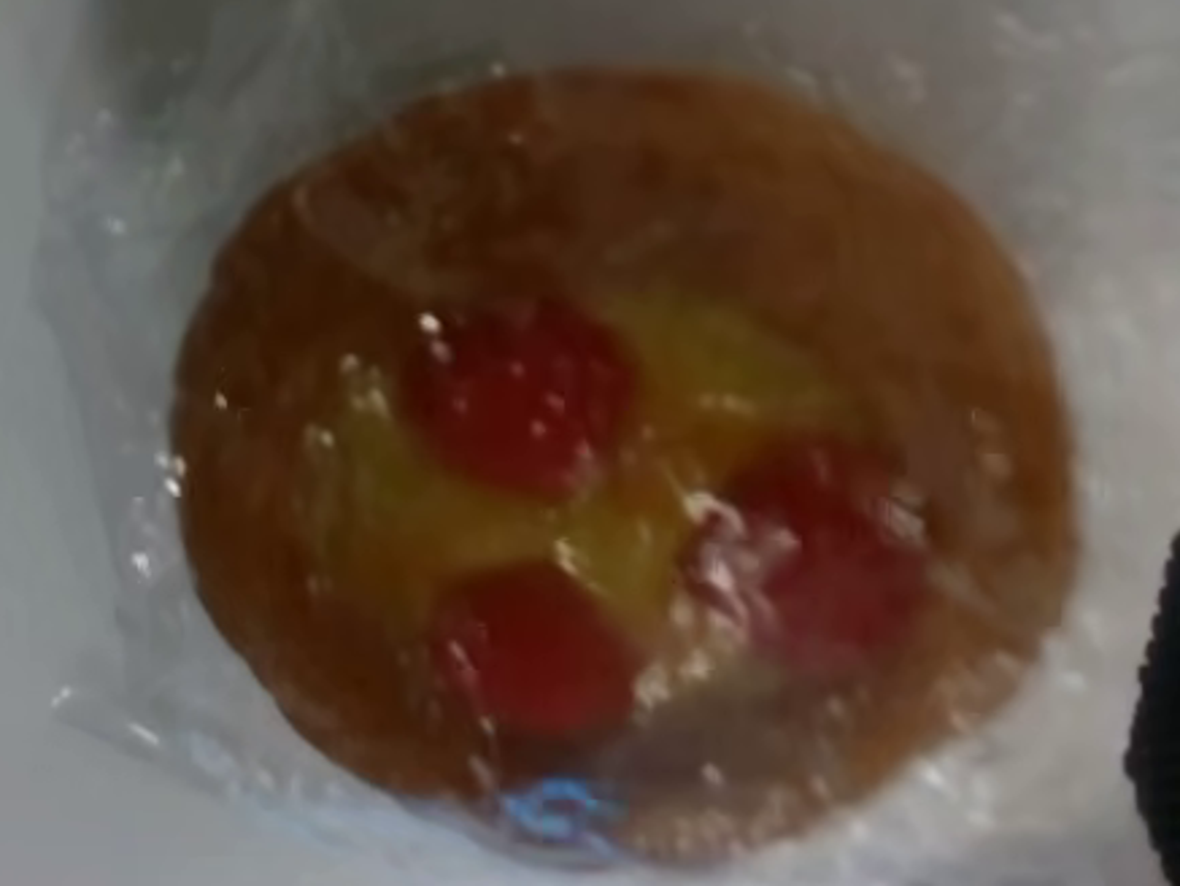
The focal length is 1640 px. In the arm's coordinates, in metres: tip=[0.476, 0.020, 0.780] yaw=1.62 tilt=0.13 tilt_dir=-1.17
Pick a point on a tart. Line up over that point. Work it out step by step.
Tart: at (633, 465)
Going straight down, the gripper lands at: (502, 584)
Gap right in the picture ≈ 0.010 m
Gap up in the picture ≈ 0.012 m
Picture right, in the arm's axes = (cos(yaw), sin(yaw)) = (cos(1.62), sin(1.62)) = (-0.049, 0.999)
Picture up, in the arm's axes = (-sin(yaw), cos(yaw)) = (-0.999, -0.049)
Move = gap right · picture right + gap up · picture up = 0.010 · (-0.049, 0.999) + 0.012 · (-0.999, -0.049) = (-0.012, 0.009) m
Goal = tip + move = (0.476, 0.020) + (-0.012, 0.009) = (0.464, 0.029) m
Distance to move = √((-0.012)² + 0.009²) = 0.015 m
Lined up before moving (within 0.02 m)? 0.015 < 0.02, so yes
